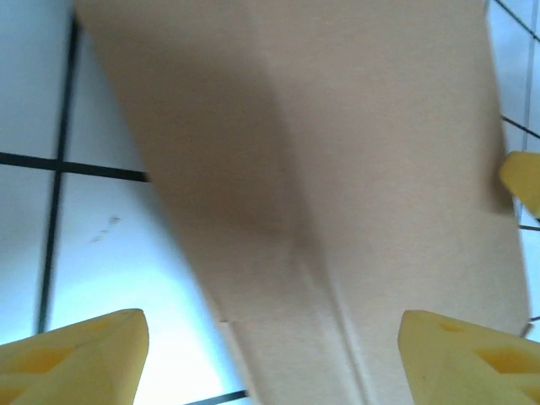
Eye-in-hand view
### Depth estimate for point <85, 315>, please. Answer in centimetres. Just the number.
12.5

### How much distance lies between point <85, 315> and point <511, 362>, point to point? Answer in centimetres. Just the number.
13.3

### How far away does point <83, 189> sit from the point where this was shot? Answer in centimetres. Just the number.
12.4

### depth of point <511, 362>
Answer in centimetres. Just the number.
7.0

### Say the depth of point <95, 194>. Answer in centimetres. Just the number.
12.6

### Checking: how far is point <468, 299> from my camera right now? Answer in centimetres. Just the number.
18.6

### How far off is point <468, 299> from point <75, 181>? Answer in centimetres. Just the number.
20.4

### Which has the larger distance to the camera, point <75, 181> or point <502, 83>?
point <502, 83>

